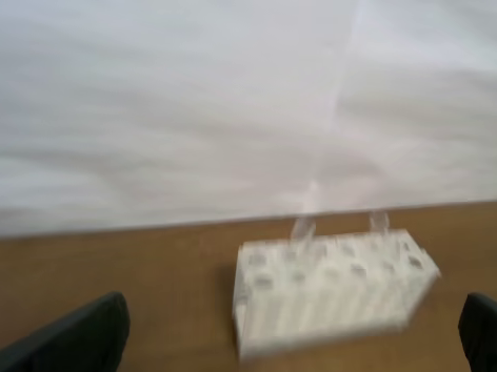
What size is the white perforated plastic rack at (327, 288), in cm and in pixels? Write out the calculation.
True size ≈ 19.2 cm
Edge pixels: (234, 297), (430, 260)
Apparent size = √((430 - 234)² + (297 - 260)²) = 199 px
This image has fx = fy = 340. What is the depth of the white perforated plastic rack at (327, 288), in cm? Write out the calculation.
Distance = focal length · true size / apparent size = 340 · 19.2 / 199 = 32.8 cm
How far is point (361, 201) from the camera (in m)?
0.514
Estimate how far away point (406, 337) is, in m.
0.358
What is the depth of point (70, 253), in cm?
38.3
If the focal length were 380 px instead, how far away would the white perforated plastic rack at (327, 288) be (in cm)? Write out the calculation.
Distance = focal length · true size / apparent size = 380 · 19.2 / 199 = 36.7 cm
